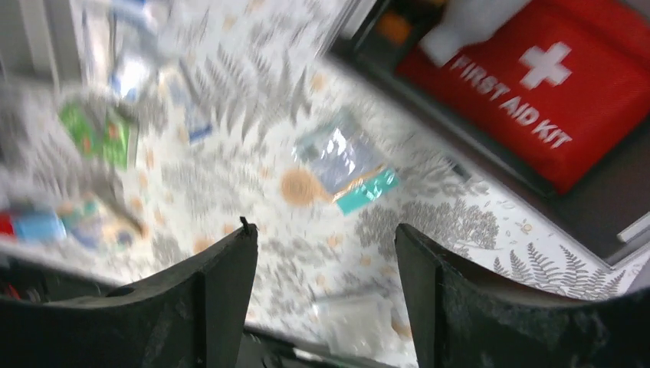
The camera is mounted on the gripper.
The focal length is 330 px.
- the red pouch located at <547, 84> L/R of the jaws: right
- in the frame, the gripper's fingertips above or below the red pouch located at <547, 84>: below
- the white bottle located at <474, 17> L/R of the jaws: right
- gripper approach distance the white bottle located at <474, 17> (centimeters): 17.6
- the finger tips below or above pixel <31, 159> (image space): below
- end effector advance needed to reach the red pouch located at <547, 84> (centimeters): 15.2
